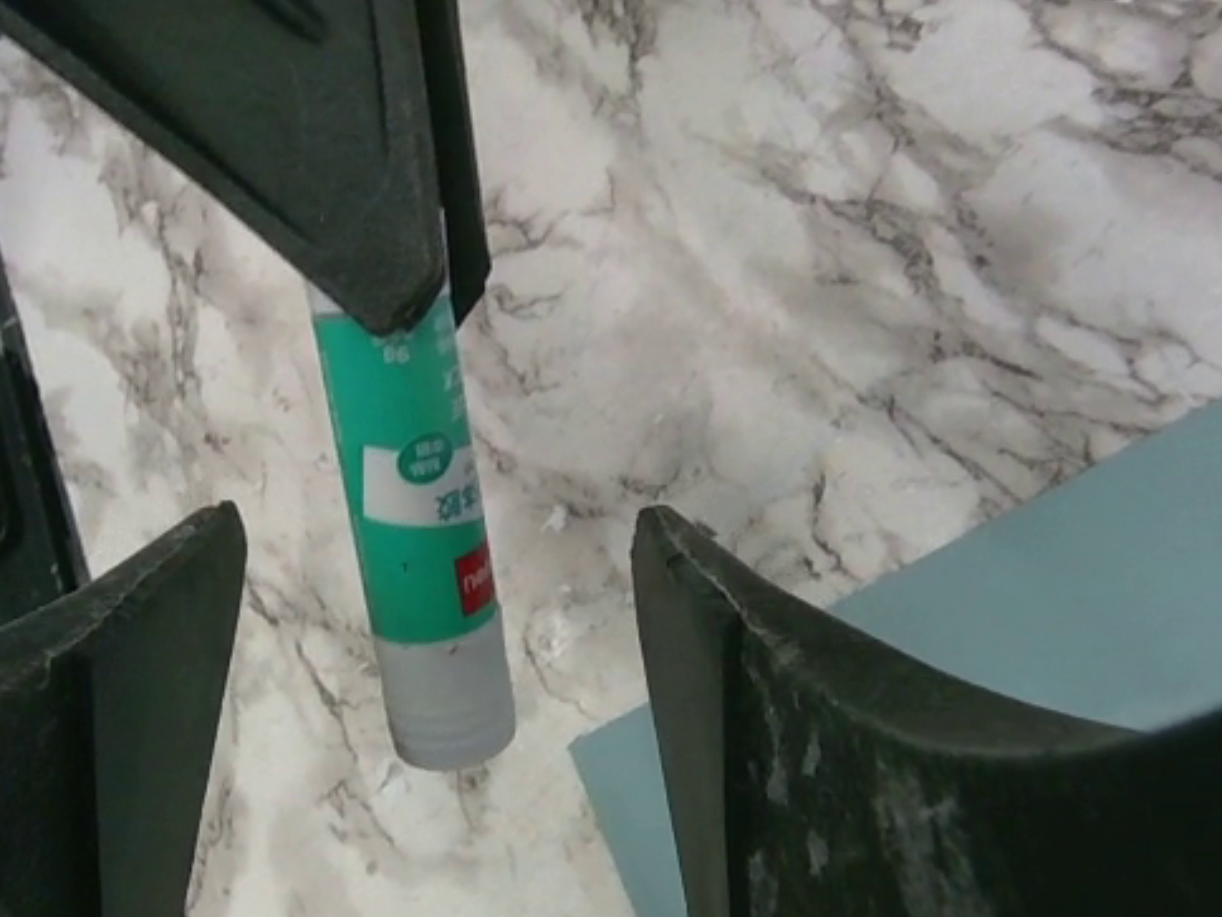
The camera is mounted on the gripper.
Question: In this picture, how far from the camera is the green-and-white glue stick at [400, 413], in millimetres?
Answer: Roughly 130 mm.

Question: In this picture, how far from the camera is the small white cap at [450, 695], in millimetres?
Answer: Roughly 142 mm.

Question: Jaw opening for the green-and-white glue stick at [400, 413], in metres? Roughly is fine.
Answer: Roughly 0.02 m.

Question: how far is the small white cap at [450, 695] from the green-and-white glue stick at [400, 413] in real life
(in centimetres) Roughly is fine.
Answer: Roughly 4 cm.

